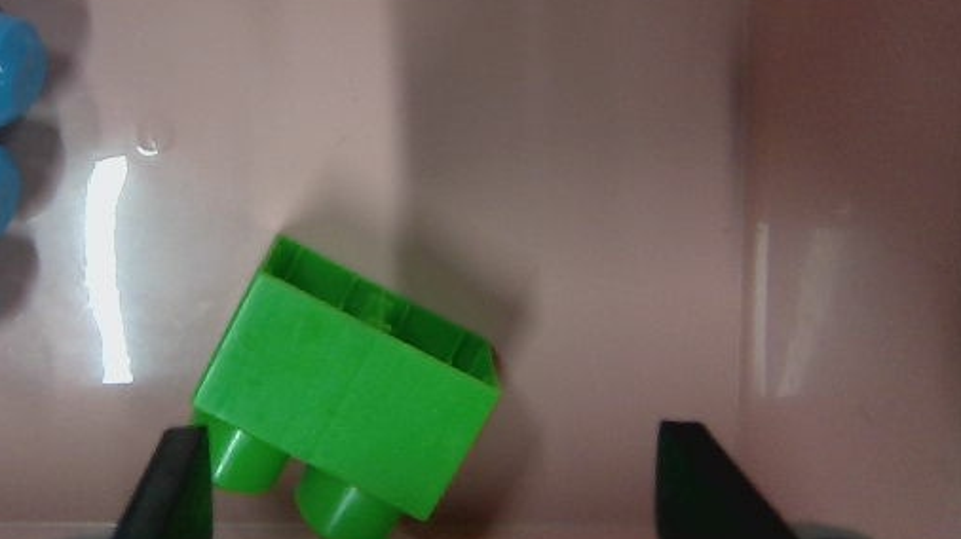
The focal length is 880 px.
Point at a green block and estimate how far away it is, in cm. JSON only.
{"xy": [333, 374], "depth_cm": 20.5}
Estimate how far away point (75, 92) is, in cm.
23.3
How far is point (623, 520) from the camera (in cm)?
24.0
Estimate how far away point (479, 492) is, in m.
0.241
